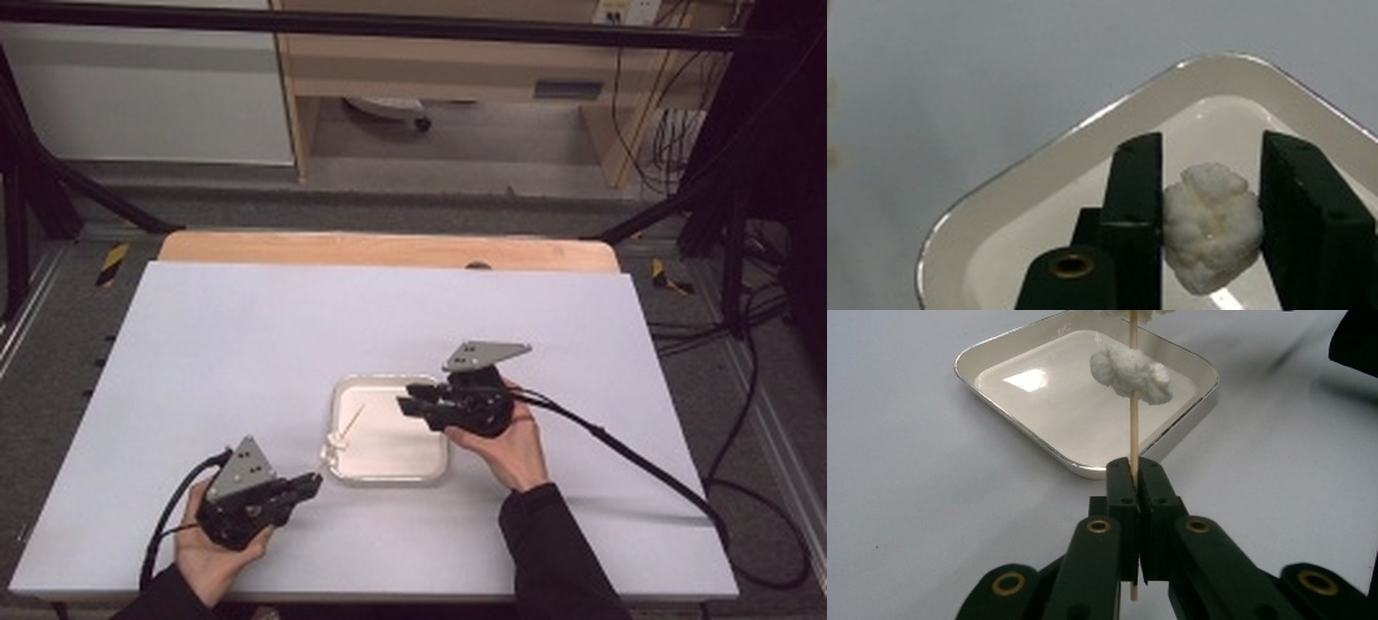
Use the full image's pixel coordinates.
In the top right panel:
Estimate the distance between the camera and point 868,181. From the lens, point 868,181 is about 10.0 inches away.
Estimate the distance between the camera and the tray located at 1013,205. From the lens, the tray located at 1013,205 is about 8.3 inches away.
Estimate the distance between the camera and the white puff located at 1211,226. From the lens, the white puff located at 1211,226 is about 3.3 inches away.
Estimate the distance between the camera and point 918,294. From the lens, point 918,294 is about 7.3 inches away.
Estimate the distance between the camera and point 850,301. From the lens, point 850,301 is about 8.4 inches away.
Estimate the distance between the camera and point 1035,286. From the lens, point 1035,286 is about 2.6 inches away.
How far into the scene is point 956,241, counting from the camera? The range from the camera to point 956,241 is 8.0 inches.
